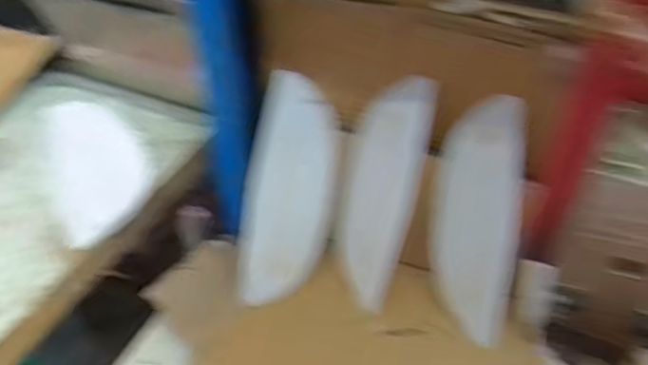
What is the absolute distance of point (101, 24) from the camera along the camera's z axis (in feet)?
2.965

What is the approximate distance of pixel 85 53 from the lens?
0.805 m

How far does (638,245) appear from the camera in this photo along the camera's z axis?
0.171 metres

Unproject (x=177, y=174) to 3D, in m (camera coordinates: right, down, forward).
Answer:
(-0.158, -0.009, 0.661)

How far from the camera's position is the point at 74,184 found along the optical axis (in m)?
0.626

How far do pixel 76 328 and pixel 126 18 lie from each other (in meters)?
0.450

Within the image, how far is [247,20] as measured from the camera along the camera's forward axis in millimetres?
545

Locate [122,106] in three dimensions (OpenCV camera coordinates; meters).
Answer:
(-0.253, -0.095, 0.769)

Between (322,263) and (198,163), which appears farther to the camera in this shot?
(198,163)

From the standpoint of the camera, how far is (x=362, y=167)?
0.572 m

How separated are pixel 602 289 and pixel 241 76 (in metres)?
0.438

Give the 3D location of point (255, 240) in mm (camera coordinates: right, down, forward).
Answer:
(-65, 55, 579)

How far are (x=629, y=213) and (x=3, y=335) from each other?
20.03 inches

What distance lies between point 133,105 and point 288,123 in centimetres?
29.7

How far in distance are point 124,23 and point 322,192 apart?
0.503 metres

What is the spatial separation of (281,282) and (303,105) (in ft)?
0.547

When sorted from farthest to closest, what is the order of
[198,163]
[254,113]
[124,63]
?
[124,63]
[198,163]
[254,113]

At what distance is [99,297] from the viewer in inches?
33.82

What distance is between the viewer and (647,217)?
0.540 feet

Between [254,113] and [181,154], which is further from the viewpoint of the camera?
[181,154]

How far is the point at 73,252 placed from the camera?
0.567m

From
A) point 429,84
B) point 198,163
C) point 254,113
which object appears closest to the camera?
point 429,84

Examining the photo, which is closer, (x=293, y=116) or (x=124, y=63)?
(x=293, y=116)
